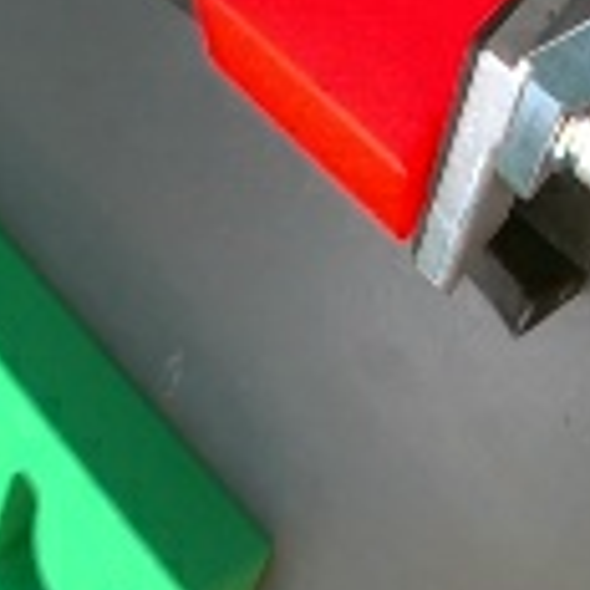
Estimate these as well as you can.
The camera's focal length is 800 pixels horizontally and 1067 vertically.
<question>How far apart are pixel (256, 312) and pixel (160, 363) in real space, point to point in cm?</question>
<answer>around 4.5 centimeters</answer>
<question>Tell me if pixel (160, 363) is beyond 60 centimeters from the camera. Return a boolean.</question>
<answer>false</answer>
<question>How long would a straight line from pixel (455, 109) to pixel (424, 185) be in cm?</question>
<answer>around 5.7 centimeters</answer>
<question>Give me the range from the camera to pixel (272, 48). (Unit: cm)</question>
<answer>around 17.5 centimeters</answer>
